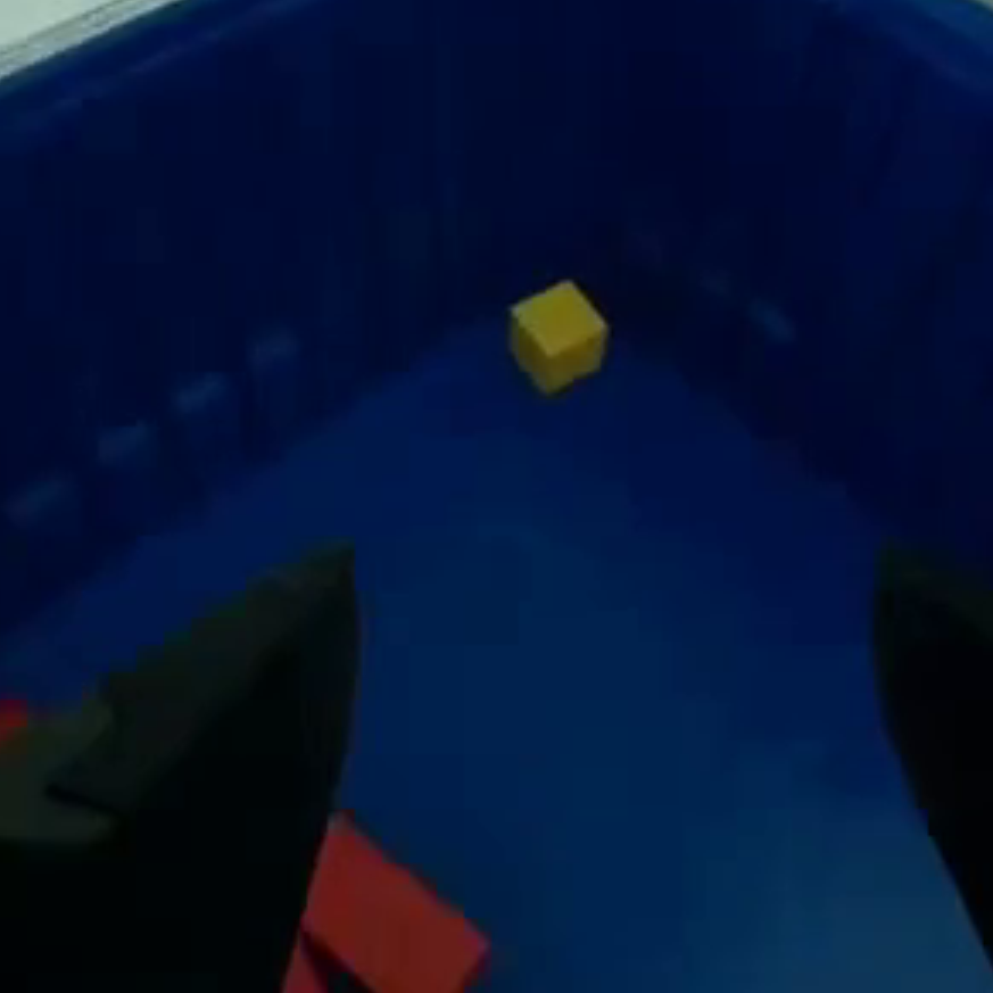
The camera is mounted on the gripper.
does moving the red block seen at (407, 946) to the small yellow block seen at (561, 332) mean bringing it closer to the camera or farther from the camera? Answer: Farther
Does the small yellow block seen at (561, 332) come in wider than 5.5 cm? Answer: No
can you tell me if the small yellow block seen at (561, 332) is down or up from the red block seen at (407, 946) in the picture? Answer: Up
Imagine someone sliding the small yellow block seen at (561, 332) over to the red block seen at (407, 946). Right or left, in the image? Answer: Left
